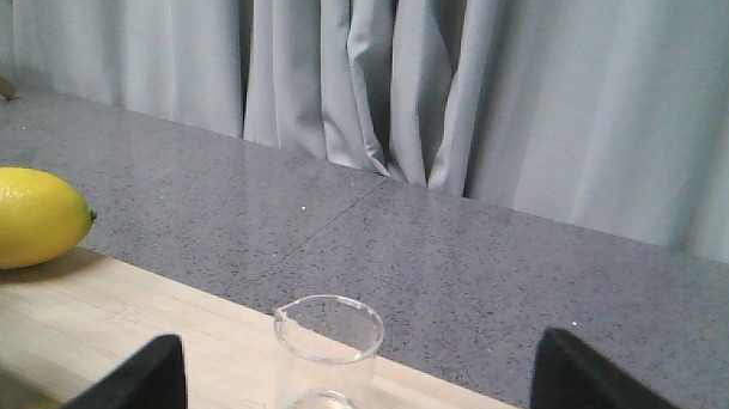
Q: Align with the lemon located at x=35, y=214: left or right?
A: Left
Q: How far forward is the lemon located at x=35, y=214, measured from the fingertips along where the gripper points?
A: 23.8 cm
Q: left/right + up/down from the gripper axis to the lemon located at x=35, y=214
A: 19.8 cm to the left, 5.5 cm down
